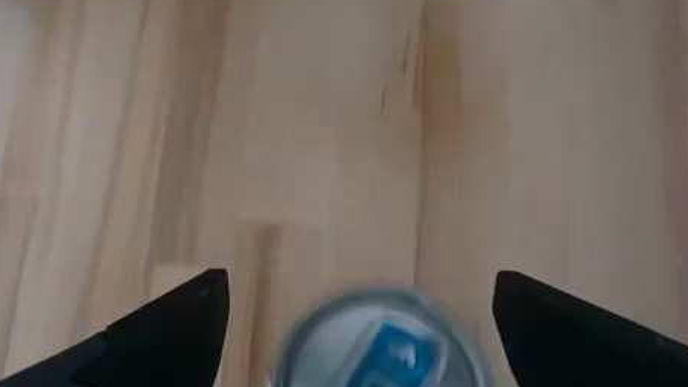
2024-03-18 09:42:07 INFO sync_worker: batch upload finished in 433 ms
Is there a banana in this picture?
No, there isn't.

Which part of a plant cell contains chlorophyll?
Chlorophyll is found in the chloroplasts.

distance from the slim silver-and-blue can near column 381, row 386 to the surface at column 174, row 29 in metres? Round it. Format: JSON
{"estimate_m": 0.25}

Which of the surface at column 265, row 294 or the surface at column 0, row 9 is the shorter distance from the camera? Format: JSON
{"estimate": "surface at column 265, row 294"}

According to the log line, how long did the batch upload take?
The batch upload took 433 ms.

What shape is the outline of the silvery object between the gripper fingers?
Round

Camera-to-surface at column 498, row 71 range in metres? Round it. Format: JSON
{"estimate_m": 0.27}

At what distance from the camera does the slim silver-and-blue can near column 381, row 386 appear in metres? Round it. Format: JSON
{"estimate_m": 0.11}

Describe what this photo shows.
Two black gripper fingers reach in over a pale wooden surface, with a blurry round silvery object with a blue patch between them at the bottom.

